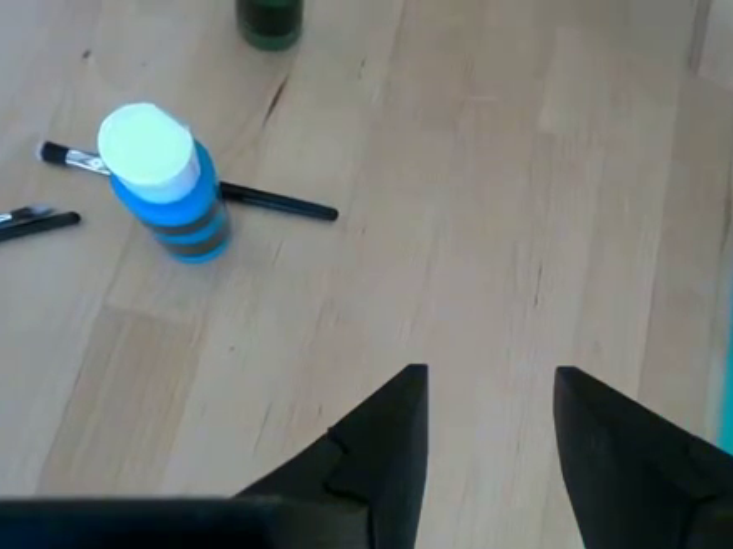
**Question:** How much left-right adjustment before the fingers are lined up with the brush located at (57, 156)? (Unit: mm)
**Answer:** 189 mm left.

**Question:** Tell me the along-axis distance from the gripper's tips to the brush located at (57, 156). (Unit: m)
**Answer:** 0.156 m.

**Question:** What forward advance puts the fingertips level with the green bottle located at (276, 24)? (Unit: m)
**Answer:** 0.200 m.

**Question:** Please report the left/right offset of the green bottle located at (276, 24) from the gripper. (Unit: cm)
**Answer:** 9.5 cm left.

